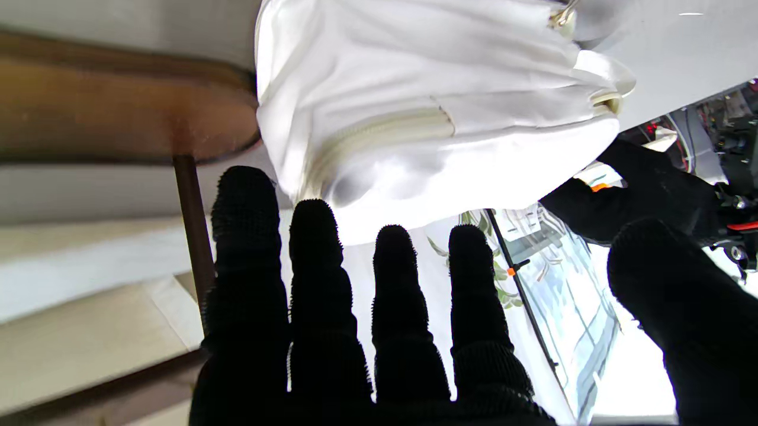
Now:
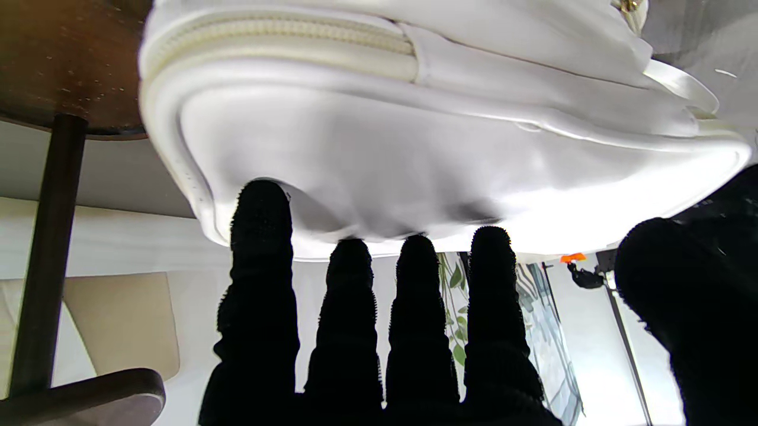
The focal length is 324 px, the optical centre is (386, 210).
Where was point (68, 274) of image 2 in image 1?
[177, 268]
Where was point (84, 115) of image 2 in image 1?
[193, 152]
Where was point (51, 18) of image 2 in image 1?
[183, 99]
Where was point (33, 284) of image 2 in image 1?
[197, 269]
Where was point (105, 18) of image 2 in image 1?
[214, 91]
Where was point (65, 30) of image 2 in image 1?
[191, 104]
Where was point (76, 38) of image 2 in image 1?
[196, 106]
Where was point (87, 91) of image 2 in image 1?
[197, 136]
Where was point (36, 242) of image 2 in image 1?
[190, 243]
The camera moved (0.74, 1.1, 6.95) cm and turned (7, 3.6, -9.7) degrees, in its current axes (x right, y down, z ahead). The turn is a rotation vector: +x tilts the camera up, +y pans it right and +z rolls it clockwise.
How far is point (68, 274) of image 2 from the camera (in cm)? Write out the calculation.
In image 1: (177, 268)
Lens distortion: small
Without the rotation = (177, 268) rotated by (-7, -3.6, 9.7) degrees = (131, 272)
Disparity in x = 131 - 68 = 63 px
Pixels from centre = 131 - 386 = -255 px
Depth = (focal length * move right - pixels from centre * move ahead) / disparity = (324 * 0.74 - (-255) * 6.95) / 63 = (239.76 - (-1772.25)) / 63 = 2012.01 / 63 = 31.9 cm
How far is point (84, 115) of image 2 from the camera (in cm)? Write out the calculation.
In image 1: (193, 152)
Lens distortion: small
Without the rotation = (193, 152) rotated by (-7, -3.6, 9.7) degrees = (178, 157)
Disparity in x = 178 - 84 = 94 px
Pixels from centre = 178 - 386 = -208 px
Depth = (focal length * move right - pixels from centre * move ahead) / disparity = (324 * 0.74 - (-208) * 6.95) / 94 = (239.76 - (-1445.6)) / 94 = 1685.36 / 94 = 17.9 cm
